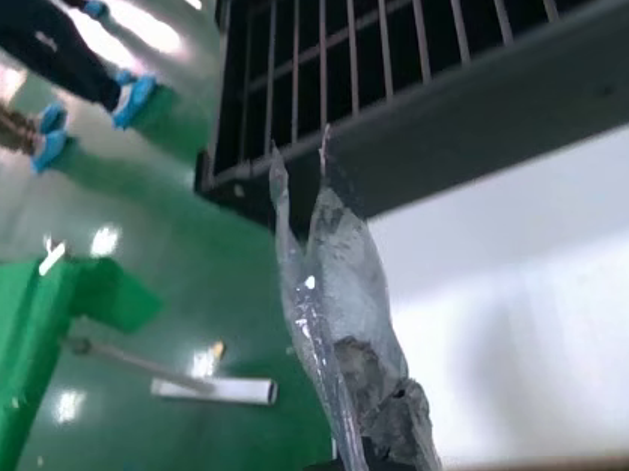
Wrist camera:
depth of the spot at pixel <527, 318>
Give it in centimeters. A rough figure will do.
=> It's roughly 53 cm from the lens.
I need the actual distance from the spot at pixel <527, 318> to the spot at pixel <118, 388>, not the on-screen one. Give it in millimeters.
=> Best guess: 1747 mm.
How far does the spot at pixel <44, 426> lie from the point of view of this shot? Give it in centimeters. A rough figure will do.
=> Depth: 216 cm.
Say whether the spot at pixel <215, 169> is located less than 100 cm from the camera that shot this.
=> Yep.
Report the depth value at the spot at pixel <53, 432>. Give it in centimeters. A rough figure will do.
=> I'd say 211 cm.
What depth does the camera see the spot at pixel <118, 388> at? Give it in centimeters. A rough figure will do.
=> About 199 cm.
